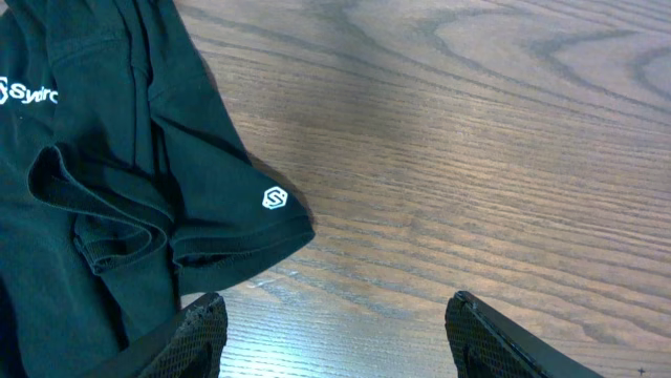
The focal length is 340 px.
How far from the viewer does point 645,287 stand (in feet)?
0.921

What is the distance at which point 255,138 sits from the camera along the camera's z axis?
27.7 centimetres

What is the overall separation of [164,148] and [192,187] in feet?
0.122

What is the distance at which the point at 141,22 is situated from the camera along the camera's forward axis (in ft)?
0.880

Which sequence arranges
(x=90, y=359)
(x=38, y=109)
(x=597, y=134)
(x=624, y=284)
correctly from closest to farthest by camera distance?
(x=90, y=359) → (x=38, y=109) → (x=624, y=284) → (x=597, y=134)

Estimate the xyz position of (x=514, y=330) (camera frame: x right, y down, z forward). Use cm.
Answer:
(3.8, 3.0, 7.3)

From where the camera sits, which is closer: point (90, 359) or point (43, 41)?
point (90, 359)

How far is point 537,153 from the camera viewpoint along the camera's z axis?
0.295 m

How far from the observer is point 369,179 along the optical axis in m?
0.279

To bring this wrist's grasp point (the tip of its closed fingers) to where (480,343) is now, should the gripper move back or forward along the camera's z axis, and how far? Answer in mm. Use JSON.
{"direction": "back", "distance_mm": 18}

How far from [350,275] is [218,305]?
0.178m

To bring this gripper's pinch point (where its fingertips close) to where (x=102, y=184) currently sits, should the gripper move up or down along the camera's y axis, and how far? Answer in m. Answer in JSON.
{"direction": "up", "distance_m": 0.037}

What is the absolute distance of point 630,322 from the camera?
27.4 centimetres

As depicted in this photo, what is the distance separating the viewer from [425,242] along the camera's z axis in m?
0.273

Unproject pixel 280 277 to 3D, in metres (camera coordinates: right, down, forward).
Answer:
(-0.044, 0.067, 0.259)

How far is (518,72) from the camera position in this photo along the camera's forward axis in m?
0.308

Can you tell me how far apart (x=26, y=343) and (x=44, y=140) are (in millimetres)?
140

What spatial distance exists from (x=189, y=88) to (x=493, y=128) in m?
0.255

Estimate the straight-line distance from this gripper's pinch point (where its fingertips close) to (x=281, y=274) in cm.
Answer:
17.2

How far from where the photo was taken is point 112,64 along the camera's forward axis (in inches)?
9.93

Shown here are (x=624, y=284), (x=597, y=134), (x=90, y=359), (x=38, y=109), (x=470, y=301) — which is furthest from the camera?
(x=597, y=134)

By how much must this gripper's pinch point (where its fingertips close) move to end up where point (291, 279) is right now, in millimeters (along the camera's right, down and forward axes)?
(-34, 35, 164)

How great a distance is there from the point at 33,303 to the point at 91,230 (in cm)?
6.8

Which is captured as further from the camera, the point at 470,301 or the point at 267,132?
the point at 267,132

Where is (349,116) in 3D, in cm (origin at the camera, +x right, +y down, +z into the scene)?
(1.0, -6.2, 28.8)

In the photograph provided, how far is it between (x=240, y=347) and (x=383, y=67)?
0.253m
